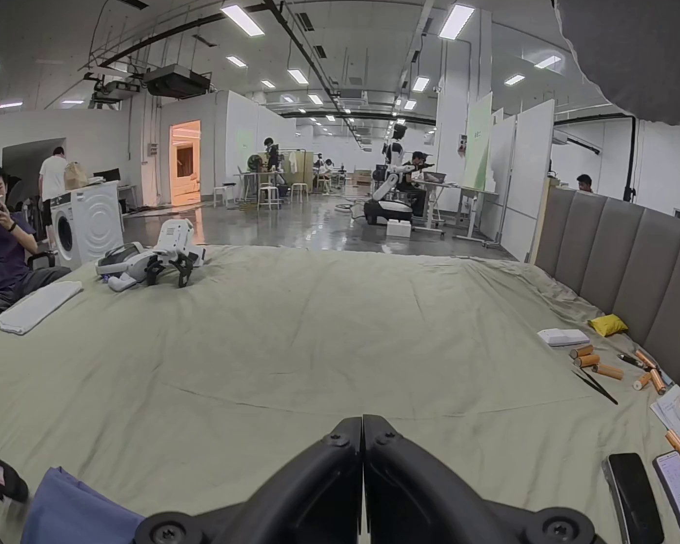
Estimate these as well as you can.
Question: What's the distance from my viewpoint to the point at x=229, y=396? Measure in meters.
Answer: Around 0.353 m.

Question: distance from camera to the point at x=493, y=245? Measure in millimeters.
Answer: Around 3179 mm.

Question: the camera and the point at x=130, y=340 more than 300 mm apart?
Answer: Yes.

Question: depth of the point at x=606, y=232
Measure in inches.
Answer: Around 22.2 in.

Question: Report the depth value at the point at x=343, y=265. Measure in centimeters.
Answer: Around 88.5 cm.

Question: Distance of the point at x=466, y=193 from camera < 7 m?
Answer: Yes.

